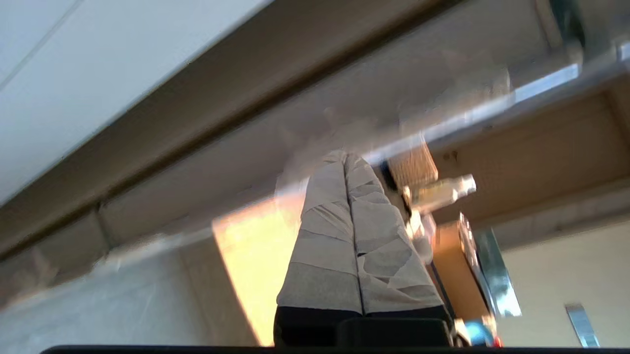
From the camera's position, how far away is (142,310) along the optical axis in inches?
36.00

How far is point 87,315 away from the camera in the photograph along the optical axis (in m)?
0.879
